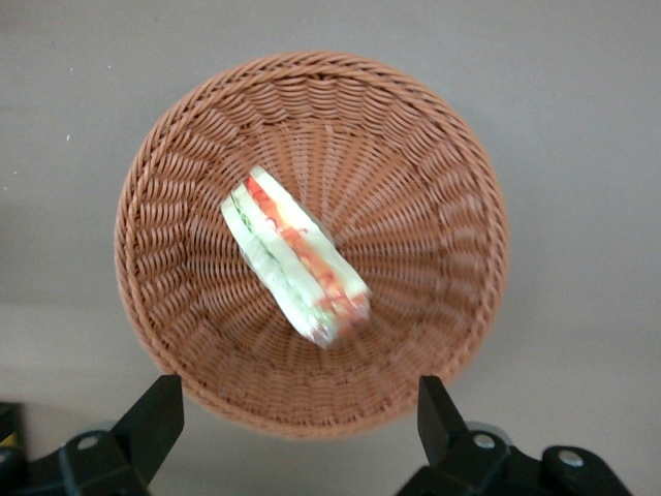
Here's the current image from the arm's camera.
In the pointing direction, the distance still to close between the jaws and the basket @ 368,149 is 18 centimeters.
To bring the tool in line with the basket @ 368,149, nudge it right.
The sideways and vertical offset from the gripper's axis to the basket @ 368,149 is 4 centimeters right and 11 centimeters up.
